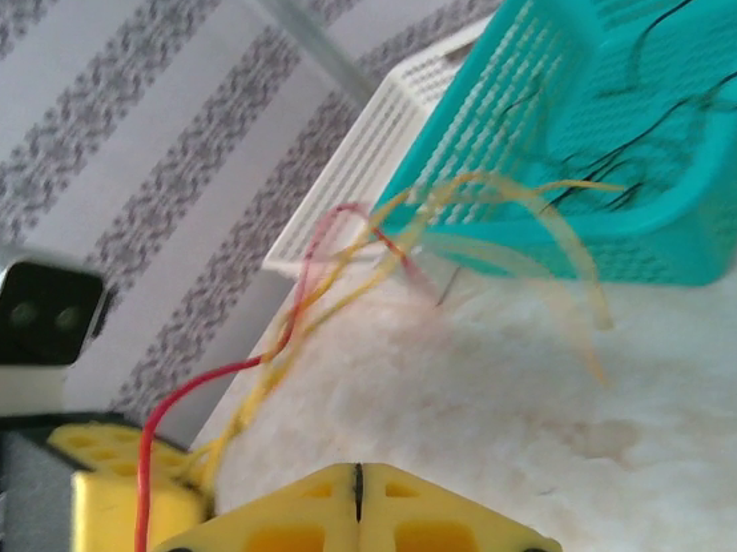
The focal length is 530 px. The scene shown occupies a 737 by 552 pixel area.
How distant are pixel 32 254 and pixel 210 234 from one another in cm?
57.5

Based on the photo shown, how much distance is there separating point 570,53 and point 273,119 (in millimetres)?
436

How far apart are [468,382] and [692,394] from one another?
0.15 metres

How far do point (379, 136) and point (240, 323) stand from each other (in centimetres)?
33.6

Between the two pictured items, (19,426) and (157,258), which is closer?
(19,426)

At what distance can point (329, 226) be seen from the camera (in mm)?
680

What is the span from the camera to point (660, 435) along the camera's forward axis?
272 millimetres

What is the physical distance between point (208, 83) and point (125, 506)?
691mm

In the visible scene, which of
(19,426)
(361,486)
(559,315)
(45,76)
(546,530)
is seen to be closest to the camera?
(361,486)

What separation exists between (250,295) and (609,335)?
0.56 meters

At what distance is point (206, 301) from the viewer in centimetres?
74.4

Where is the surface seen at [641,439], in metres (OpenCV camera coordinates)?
(0.146, 0.087, 0.277)

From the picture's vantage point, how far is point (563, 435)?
31.1 centimetres

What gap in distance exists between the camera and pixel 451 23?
0.66 m

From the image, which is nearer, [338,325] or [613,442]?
[613,442]

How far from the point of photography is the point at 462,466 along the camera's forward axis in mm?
350

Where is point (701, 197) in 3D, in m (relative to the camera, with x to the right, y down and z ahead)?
(0.137, -0.032, 0.217)

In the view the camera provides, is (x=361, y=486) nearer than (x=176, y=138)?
Yes

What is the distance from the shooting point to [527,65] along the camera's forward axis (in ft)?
1.62

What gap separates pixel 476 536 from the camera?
6.7 cm

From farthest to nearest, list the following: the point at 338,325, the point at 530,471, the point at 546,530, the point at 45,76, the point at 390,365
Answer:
the point at 45,76 → the point at 338,325 → the point at 390,365 → the point at 530,471 → the point at 546,530

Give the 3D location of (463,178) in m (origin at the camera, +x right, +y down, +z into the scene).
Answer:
(0.083, -0.084, 0.461)

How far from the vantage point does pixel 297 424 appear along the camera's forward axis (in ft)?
1.71
